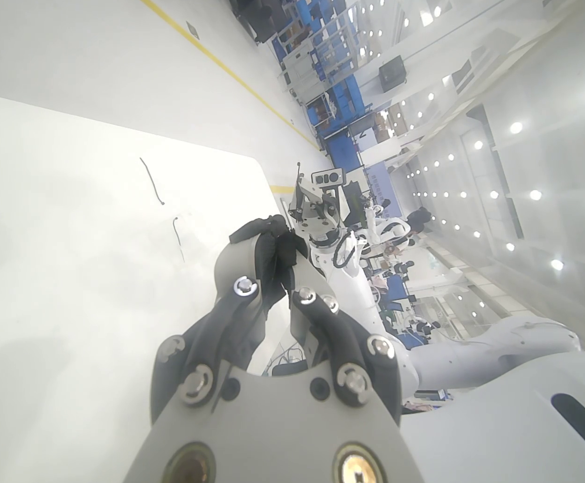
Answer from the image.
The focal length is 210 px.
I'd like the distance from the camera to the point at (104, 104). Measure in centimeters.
102 cm.

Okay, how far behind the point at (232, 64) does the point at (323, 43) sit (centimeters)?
165 cm.

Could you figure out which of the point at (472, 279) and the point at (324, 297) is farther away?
The point at (472, 279).

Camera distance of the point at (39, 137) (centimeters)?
26 cm.

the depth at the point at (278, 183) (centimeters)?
274 cm.

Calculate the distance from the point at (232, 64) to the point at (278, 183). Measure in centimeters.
157 cm.

